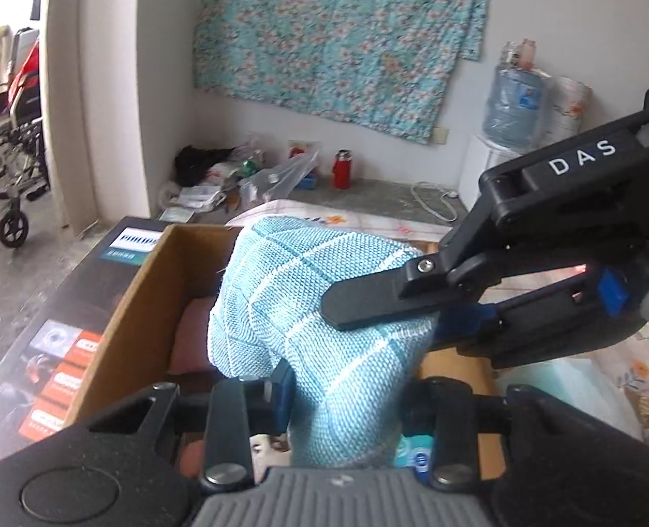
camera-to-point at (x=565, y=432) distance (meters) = 0.066
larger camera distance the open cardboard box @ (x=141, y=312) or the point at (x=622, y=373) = point at (x=622, y=373)
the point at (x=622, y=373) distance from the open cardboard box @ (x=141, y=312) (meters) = 0.607
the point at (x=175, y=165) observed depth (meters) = 1.692
